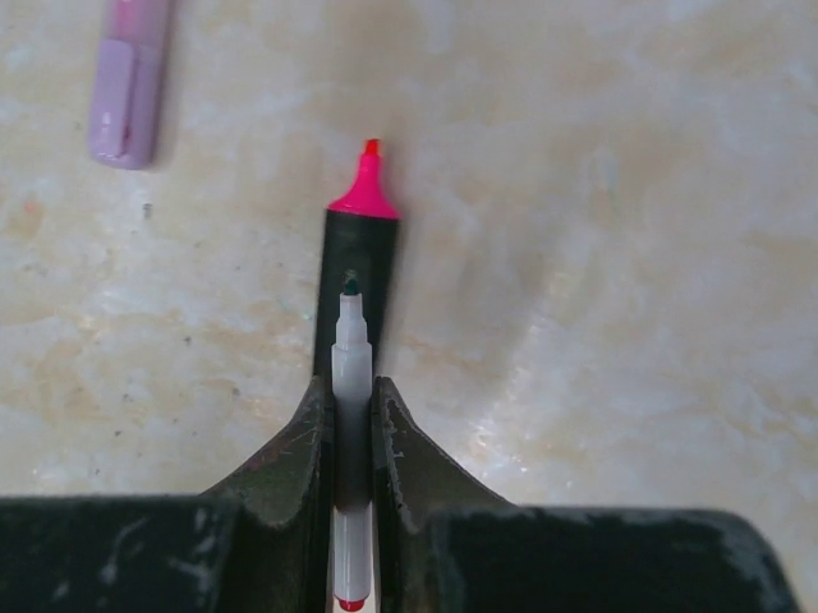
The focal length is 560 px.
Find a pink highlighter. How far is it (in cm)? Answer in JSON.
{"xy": [134, 35], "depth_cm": 20.0}
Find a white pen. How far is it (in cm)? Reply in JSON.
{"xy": [352, 351], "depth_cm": 12.2}
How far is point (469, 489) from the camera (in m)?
0.079
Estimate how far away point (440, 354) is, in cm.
21.7
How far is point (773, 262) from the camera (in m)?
0.192
